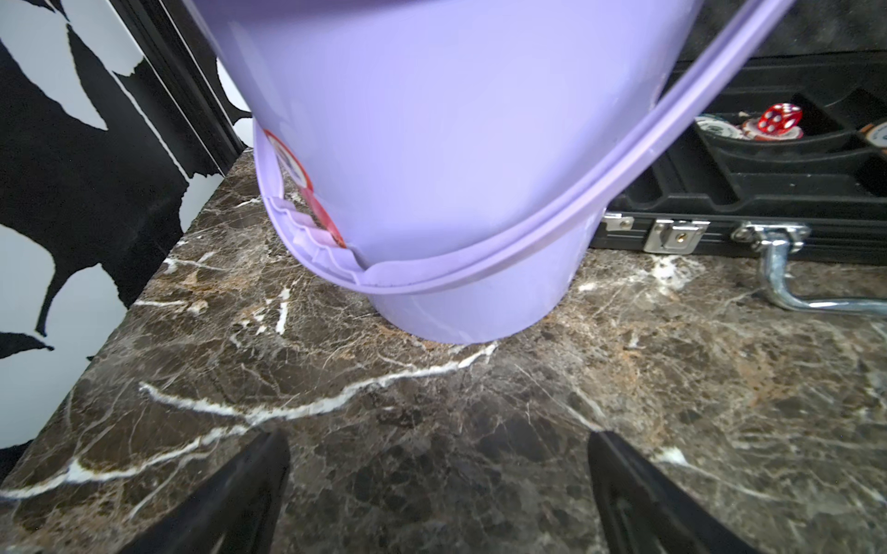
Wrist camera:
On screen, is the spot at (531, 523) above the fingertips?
No.
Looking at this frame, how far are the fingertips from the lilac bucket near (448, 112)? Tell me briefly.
About 8.8 cm straight-line.
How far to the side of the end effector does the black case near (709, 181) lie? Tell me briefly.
Around 19.9 cm right.
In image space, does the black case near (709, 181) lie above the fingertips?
Yes.
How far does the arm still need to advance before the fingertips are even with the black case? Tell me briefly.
16.5 cm more.
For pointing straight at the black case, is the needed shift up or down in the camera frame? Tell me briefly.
Needs to go up.
